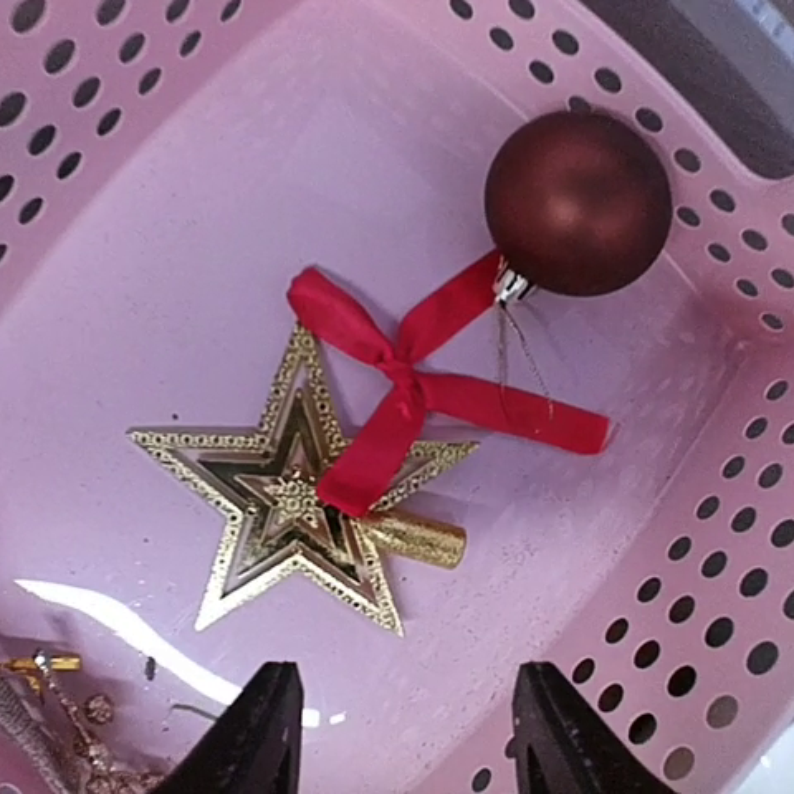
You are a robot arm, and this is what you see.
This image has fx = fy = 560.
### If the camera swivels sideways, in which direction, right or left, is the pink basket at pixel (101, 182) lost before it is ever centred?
right

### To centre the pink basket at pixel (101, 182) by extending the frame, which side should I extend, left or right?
left

